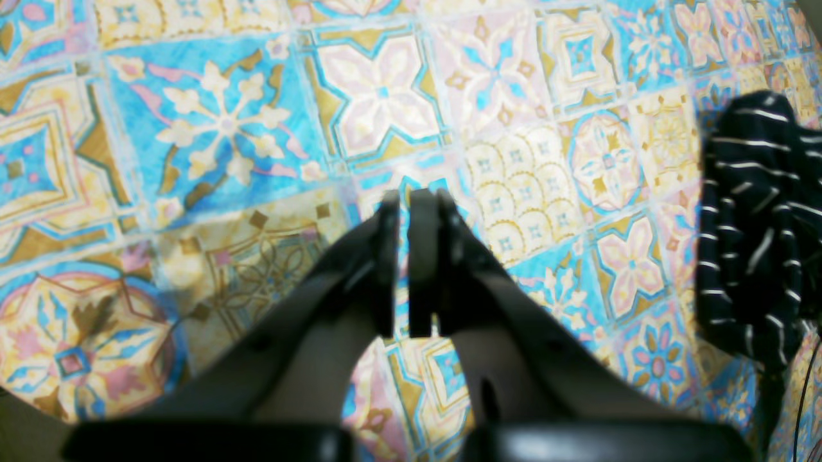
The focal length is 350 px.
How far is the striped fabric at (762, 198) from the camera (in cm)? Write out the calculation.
Physical size ≈ 27.3 cm
Opposite edges: (753, 359), (769, 91)
Size in the image = √((769 - 753)² + (359 - 91)²) = 268 px
Distance = focal length · physical size / size in the image = 350 · 27.3 / 268 = 35.7 cm
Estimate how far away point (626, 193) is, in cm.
29.9
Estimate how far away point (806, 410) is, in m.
0.414
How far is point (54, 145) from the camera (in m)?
0.153
